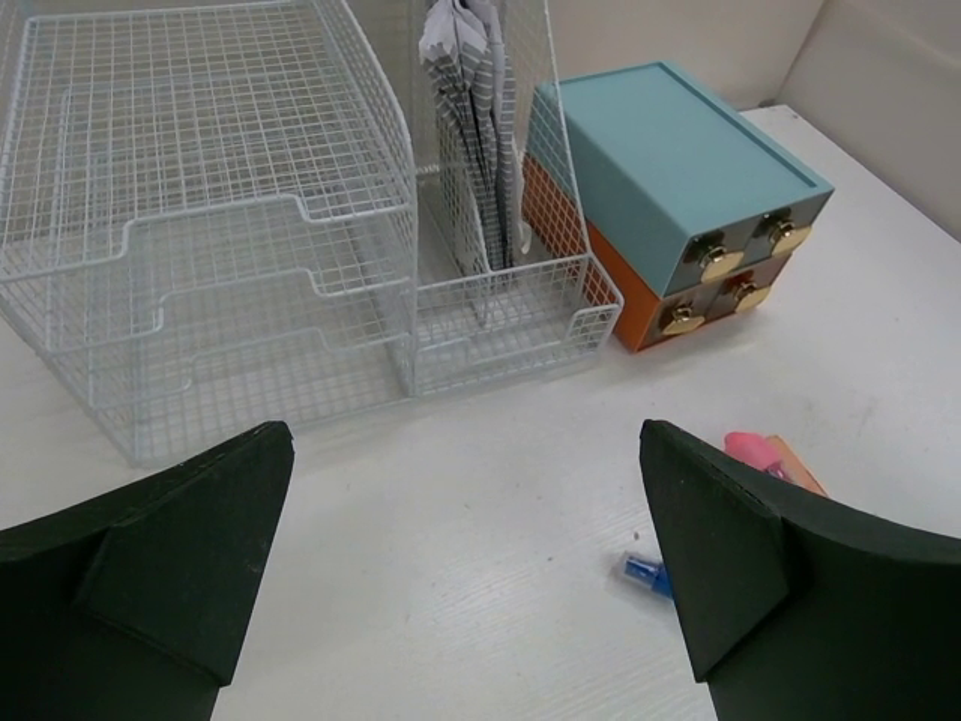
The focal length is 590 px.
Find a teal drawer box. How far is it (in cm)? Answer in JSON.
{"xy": [695, 196], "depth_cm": 46.9}
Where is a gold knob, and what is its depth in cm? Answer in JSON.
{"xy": [789, 236], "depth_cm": 49.4}
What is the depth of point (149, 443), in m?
0.46
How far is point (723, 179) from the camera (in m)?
0.49
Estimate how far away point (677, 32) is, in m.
0.73
